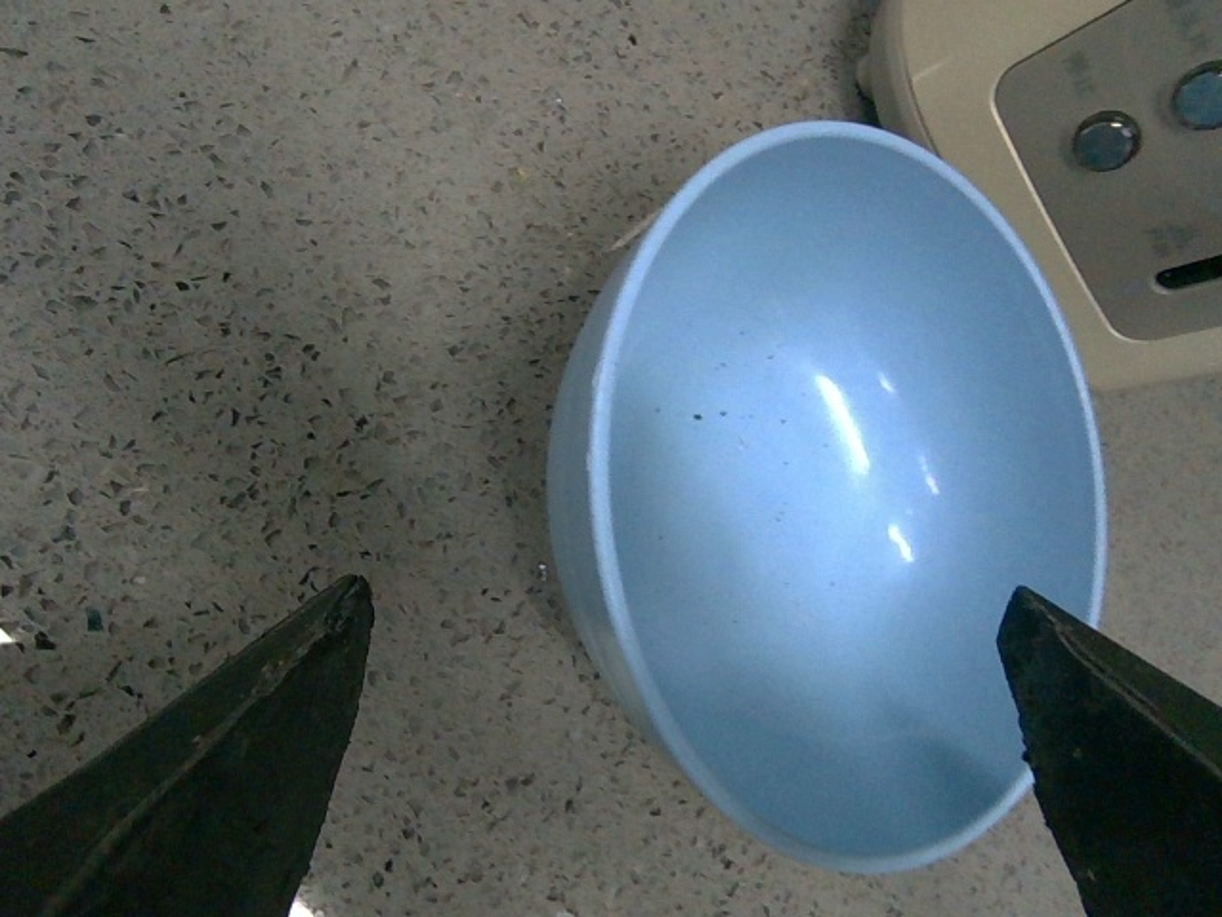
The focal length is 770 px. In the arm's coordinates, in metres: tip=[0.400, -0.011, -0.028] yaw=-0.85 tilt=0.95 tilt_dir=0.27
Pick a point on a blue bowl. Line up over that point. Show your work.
Blue bowl: at (825, 440)
Where the gripper would land: (493, 637)
Error right in the picture: about 0.081 m
Error up in the picture: about 0.054 m
Picture right, in the arm's axes = (cos(yaw), sin(yaw)) = (cos(-0.85), sin(-0.85)) = (0.660, -0.751)
Picture up, in the arm's axes = (-sin(yaw), cos(yaw)) = (0.751, 0.660)
Move = error right * picture right + error up * picture up = 0.081 * (0.660, -0.751) + 0.054 * (0.751, 0.660) = (0.094, -0.025) m
Target = tip + move = (0.400, -0.011) + (0.094, -0.025) = (0.494, -0.036) m
Distance to move = sqrt(0.094^2 + (-0.025)^2) = 0.097 m
Lined up to begin with (within 0.02 m)? 0.097 >= 0.02, so no
